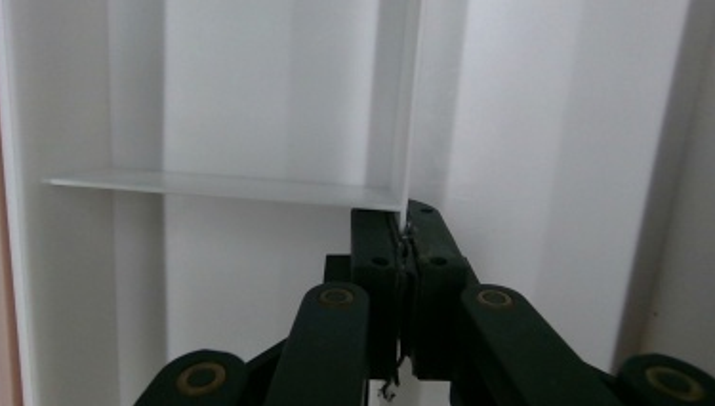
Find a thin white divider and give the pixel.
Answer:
(241, 185)

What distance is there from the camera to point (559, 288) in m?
0.125

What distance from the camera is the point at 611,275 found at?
4.89 inches

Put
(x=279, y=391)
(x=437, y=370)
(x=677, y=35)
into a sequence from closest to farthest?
(x=279, y=391), (x=437, y=370), (x=677, y=35)

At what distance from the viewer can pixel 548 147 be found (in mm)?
120

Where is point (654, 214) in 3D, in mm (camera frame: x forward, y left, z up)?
(121, -88, -3)

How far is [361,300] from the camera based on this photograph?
7.1cm

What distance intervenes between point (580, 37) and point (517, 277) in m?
0.071

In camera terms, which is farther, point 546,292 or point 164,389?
point 546,292

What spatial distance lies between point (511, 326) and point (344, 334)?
2.7 cm

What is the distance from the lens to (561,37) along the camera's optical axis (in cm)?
11.5

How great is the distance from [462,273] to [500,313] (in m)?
0.011

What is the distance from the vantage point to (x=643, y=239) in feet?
0.401

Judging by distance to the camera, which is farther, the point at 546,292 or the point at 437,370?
the point at 546,292

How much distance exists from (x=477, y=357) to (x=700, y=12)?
11.6cm

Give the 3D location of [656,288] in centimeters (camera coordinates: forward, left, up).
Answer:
(12.4, -9.0, -2.6)

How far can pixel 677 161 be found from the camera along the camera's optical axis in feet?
0.389

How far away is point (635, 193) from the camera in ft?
0.395
